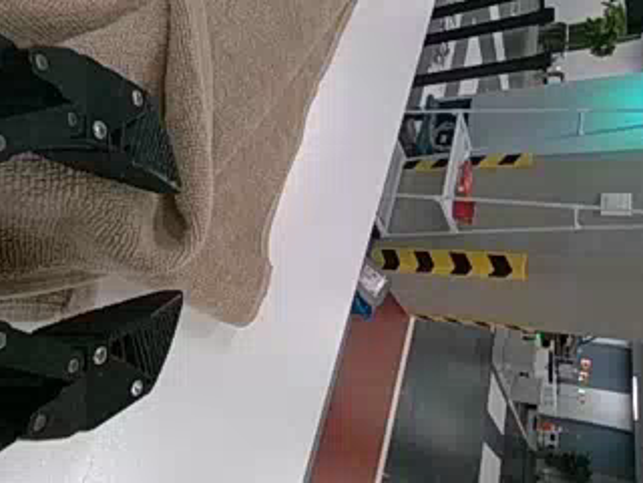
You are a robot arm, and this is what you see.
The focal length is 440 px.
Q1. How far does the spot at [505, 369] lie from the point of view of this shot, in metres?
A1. 6.433 m

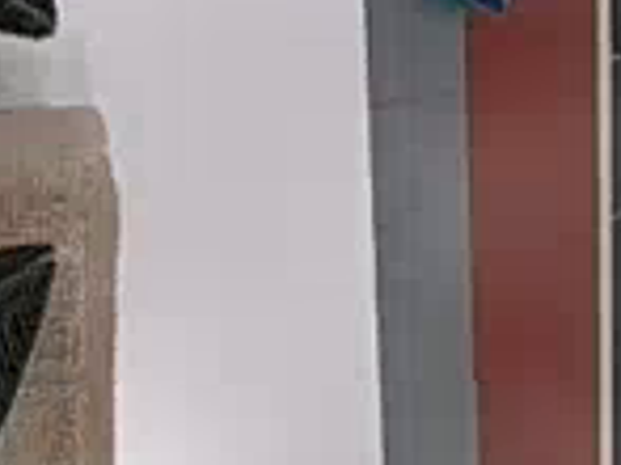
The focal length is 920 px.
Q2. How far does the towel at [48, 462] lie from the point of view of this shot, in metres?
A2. 0.244 m

